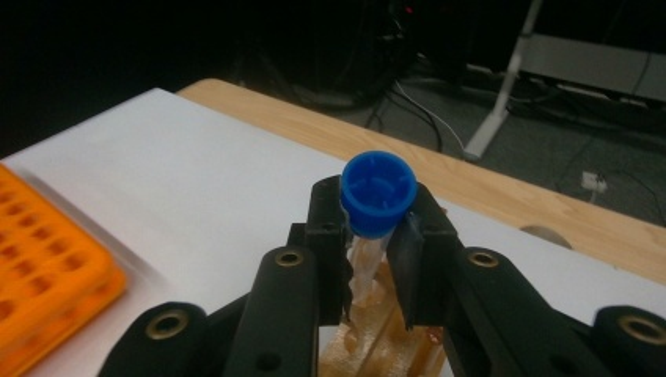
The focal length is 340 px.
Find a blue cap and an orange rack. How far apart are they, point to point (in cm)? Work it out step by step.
Blue cap: at (377, 176), depth ~ 9.5 cm
Orange rack: at (62, 275), depth ~ 22.4 cm
Gap in the image plane ~ 20.1 cm
Depth gap = 22.4 - 9.5 = 12.9 cm
Straight-line distance = sqrt(gap in the image plane**2 + depth gap**2) = sqrt(20.1**2 + 12.9**2) = 23.9 cm
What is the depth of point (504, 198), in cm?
36.8
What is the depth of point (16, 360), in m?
0.21
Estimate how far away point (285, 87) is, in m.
1.59
